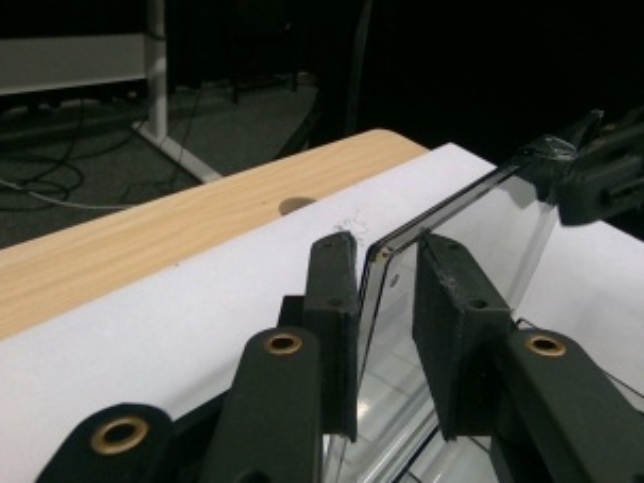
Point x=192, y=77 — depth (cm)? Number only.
219.0
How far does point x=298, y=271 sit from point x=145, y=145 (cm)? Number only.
155.6
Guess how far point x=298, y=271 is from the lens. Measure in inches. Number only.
13.2
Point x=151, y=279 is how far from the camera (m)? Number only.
0.303
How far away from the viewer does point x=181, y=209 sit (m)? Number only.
0.404
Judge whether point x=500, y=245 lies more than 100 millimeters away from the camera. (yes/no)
Yes.
